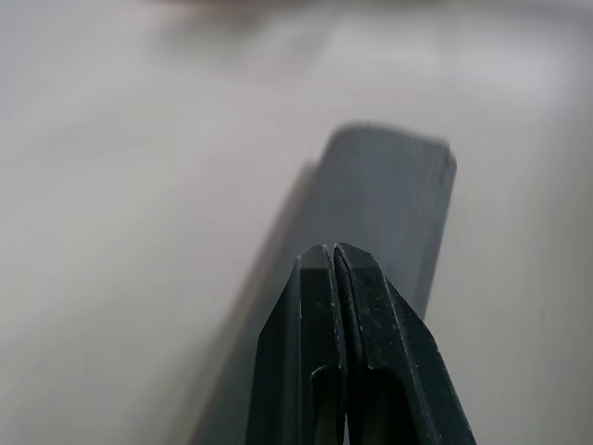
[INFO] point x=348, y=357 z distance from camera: 2.4 inches.
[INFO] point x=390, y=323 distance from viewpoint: 2.5 inches.
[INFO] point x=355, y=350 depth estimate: 2.4 inches.
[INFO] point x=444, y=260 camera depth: 5.8 inches.
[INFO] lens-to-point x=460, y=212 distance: 6.3 inches.
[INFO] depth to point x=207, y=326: 5.8 inches.
